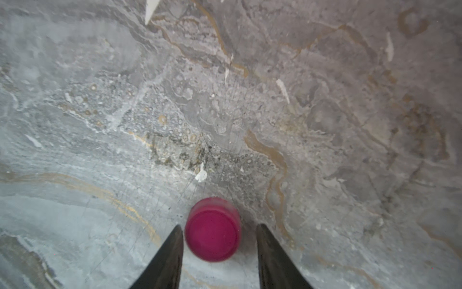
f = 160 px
To face the pink lid seen at (212, 231) head-on, the hand should translate 5 mm left and 13 mm up.
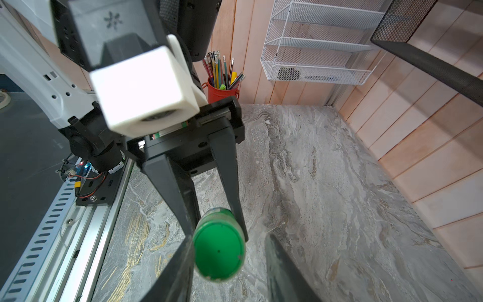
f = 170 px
To face the green lid seen at (218, 252) head-on, the hand should translate 8 mm left and 3 mm down.
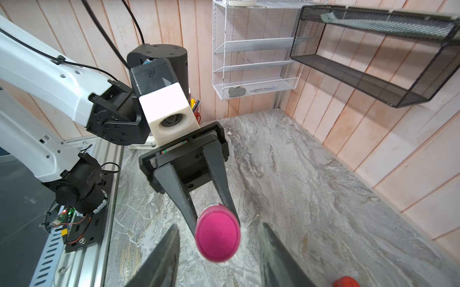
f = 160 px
To face the lid seen at (217, 238) head-on, the hand should translate 3 mm left and 17 mm down.
